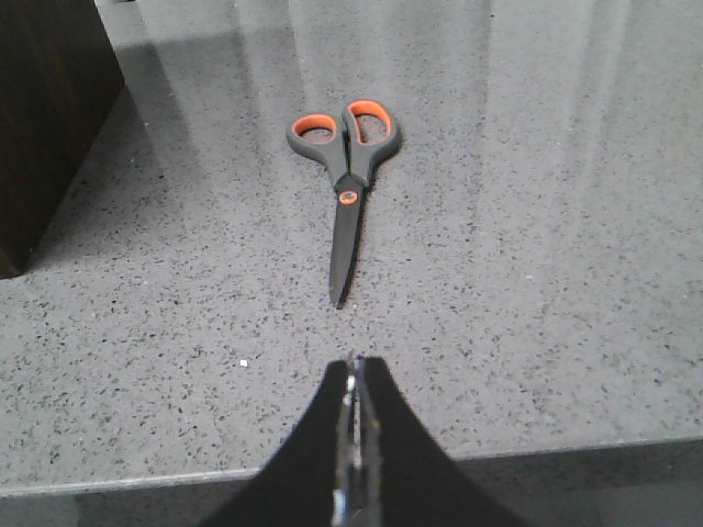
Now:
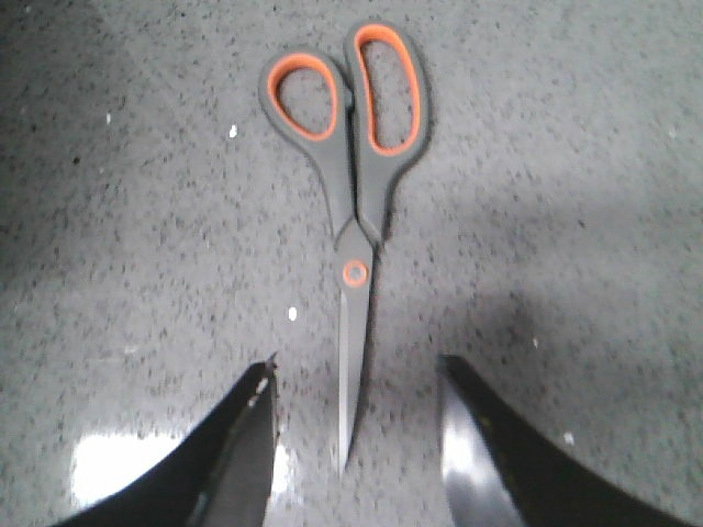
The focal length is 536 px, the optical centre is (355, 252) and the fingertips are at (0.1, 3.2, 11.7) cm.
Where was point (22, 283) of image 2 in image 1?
[108, 232]
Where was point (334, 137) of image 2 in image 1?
[334, 141]
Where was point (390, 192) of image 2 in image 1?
[374, 168]
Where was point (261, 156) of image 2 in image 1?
[286, 164]
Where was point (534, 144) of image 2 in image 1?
[473, 142]
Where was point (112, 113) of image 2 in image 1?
[190, 156]
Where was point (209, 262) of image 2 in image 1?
[243, 212]
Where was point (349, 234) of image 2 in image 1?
[344, 181]
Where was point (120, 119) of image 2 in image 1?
[194, 158]
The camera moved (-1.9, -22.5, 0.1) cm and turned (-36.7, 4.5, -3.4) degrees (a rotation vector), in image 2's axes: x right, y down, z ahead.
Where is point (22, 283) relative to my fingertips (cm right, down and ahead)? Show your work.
Same point in image 1: (108, 232)
Lens distortion: small
With the camera's turn undone = (108, 232) rotated by (36.7, -4.5, 3.4) degrees = (-17, -217)
Disparity in y = -217 − 283 = -500 px
Pixels from centre = -217 − 252 = -469 px
Depth = (focal length × move down − pixels from centre × move ahead) / disparity = (536 × (-22.5) − (-469) × 0.1) / (-500) = (-12060 − (-46.9)) / (-500) = -12013.1 / (-500) = 24.0 cm
Right of the camera = (x − centre x) × depth / focal length = (22 − 355) × 24.0 / 536 = -14.9 cm
Down from the camera = (y − centre y) × depth / focal length = (283 − 252) × 24.0 / 536 = 1.4 cm
From the fingertips = (right, down, depth) − fingertips = (-14.9, 1.4, 24.0) − (0.1, 3.2, 11.7) = (-15.0, -1.8, 12.3) cm
Would the fingertips close on that exact spot? no
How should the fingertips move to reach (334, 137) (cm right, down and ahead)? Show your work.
Same point in image 1: (334, 141)
Lens distortion: small
With the camera's turn undone = (334, 141) rotated by (36.7, -4.5, 3.4) degrees = (293, -359)
Disparity in y = -359 − 137 = -496 px
Pixels from centre = -359 − 252 = -611 px
Depth = (focal length × move down − pixels from centre × move ahead) / disparity = (536 × (-22.5) − (-611) × 0.1) / (-496) = (-12060 − (-61.1)) / (-496) = -11998.9 / (-496) = 24.2 cm
Right of the camera = (x − centre x) × depth / focal length = (334 − 355) × 24.2 / 536 = -0.9 cm
Down from the camera = (y − centre y) × depth / focal length = (137 − 252) × 24.2 / 536 = -5.2 cm
From the fingertips = (right, down, depth) − fingertips = (-0.9, -5.2, 24.2) − (0.1, 3.2, 11.7) = (-1.0, -8.4, 12.5) cm
Would the fingertips close on that exact spot? no
